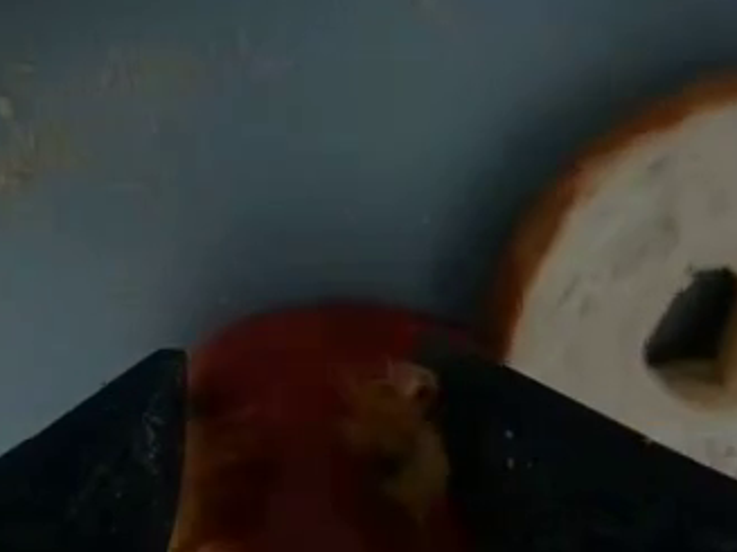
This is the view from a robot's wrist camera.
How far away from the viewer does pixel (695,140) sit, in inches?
around 5.0 in
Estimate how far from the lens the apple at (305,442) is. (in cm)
around 10.6 cm
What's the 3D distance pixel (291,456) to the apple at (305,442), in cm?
around 0.3 cm
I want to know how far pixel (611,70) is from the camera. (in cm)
around 13.1 cm
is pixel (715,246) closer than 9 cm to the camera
no
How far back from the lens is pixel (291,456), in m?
around 0.104 m
